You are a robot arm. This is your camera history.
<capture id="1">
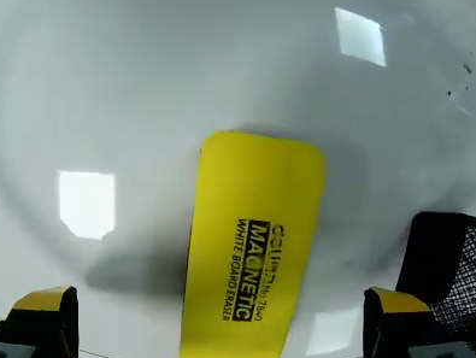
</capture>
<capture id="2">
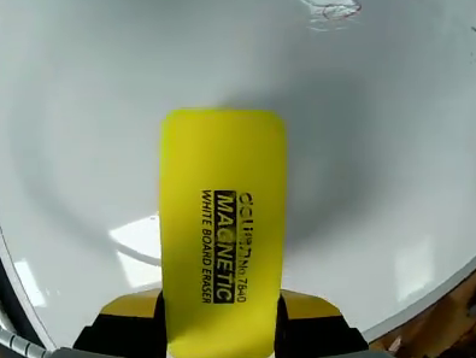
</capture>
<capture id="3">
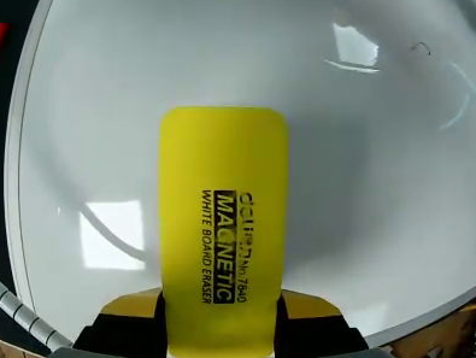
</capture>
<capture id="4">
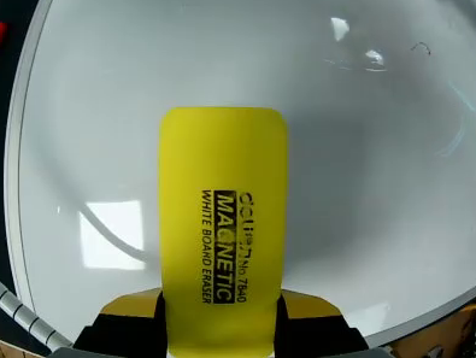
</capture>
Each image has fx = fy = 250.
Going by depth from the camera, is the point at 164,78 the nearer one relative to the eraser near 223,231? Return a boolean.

False

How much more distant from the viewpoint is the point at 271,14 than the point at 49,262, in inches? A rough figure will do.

1 inch.

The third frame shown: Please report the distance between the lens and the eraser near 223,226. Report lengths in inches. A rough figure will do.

4 inches.

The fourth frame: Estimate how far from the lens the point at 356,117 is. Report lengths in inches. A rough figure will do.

6 inches.

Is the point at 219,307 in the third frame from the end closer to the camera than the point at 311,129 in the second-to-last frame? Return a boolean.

True

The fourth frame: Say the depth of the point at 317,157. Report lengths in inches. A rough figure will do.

6 inches.

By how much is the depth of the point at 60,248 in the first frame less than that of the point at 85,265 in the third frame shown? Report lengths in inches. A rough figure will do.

1 inch.

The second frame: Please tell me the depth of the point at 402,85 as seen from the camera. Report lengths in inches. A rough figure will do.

6 inches.

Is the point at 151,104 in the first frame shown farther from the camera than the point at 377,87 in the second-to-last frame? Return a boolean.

False

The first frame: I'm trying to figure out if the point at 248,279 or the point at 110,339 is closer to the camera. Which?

The point at 248,279.

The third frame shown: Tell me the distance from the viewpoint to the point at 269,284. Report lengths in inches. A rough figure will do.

4 inches.

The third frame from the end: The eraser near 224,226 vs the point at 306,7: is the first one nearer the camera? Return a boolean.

True

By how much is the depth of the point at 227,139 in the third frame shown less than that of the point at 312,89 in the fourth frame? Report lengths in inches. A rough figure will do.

3 inches.

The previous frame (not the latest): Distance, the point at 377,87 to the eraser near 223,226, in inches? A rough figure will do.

7 inches.

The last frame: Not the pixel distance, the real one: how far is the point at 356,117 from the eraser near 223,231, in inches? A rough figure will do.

5 inches.

